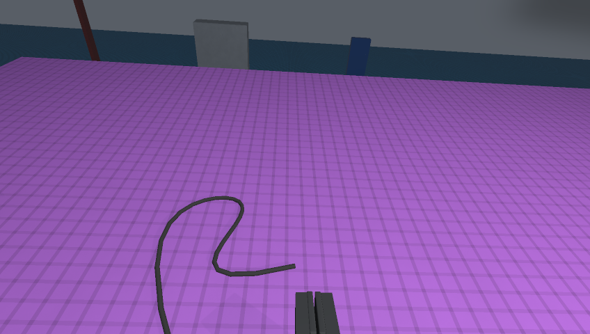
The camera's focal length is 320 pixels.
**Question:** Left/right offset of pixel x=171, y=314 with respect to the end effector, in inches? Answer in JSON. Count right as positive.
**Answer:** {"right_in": -4.7}

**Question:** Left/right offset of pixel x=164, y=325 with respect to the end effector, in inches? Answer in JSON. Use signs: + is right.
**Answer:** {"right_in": -4.7}

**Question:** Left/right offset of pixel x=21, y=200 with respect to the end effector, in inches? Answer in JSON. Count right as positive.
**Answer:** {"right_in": -13.4}

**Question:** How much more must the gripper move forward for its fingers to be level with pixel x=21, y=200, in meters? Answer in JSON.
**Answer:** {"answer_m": 0.254}

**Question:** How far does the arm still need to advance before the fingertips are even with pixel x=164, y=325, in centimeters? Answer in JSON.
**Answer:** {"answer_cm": 12.0}

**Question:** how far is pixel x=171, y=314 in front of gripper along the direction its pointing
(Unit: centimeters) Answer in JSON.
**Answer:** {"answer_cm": 13.3}

